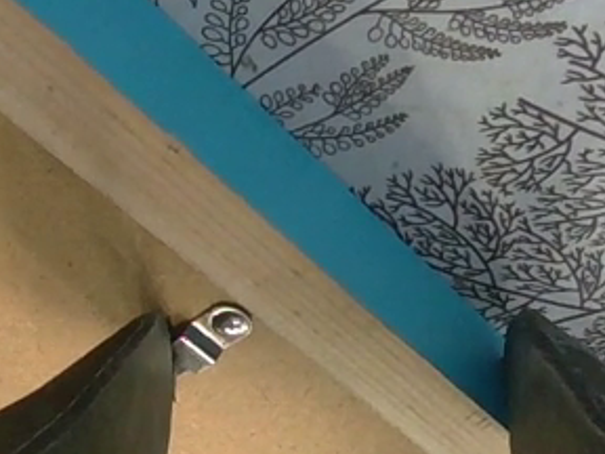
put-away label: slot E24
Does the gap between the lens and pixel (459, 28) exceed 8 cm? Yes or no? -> yes
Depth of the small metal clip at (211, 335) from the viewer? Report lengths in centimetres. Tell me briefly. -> The depth of the small metal clip at (211, 335) is 14.9 cm.
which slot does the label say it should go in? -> slot E24
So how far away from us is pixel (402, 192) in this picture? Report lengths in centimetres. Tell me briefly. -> Looking through the camera, pixel (402, 192) is about 13.9 cm away.
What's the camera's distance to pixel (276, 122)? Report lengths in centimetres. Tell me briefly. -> The camera is separated from pixel (276, 122) by 13.2 cm.
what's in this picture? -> A close-up of a wooden strip with a blue edge running diagonally between a plain brown surface and a pale surface printed with dark plant drawings, with a small metal fitting on the brown side.
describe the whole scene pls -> A light wood strip with a blue side cuts diagonally across the view, with a flat brown surface at lower left and a whitish surface covered in dark leafy branch line art at upper right. A small shiny metal piece with a rounded end sits on the brown side next to the wood. Two dark gripper fingers poke in from the bottom corners.
